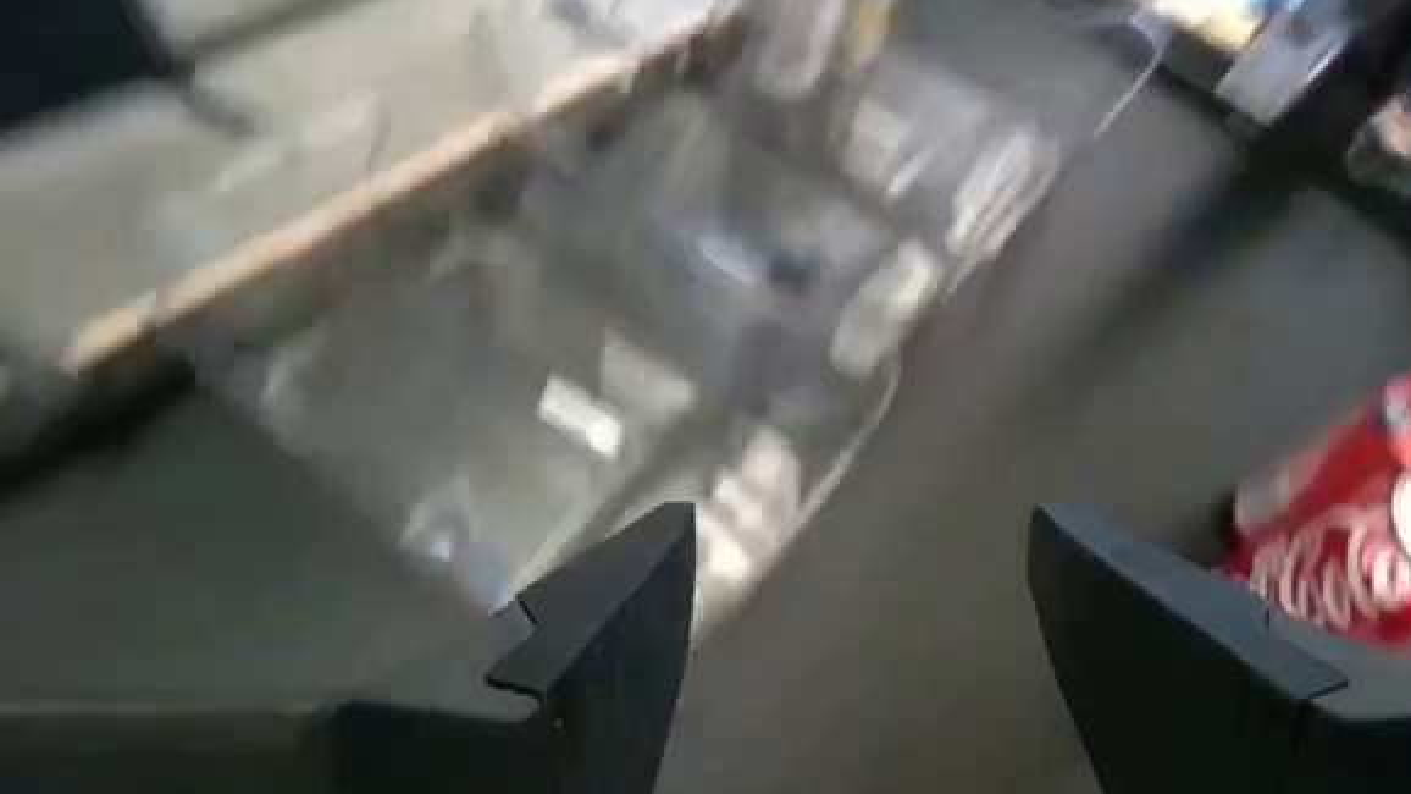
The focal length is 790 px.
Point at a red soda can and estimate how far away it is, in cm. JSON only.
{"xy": [1402, 568], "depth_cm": 28.9}
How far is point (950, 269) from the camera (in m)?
0.48
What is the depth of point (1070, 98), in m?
0.60
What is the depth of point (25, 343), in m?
0.32
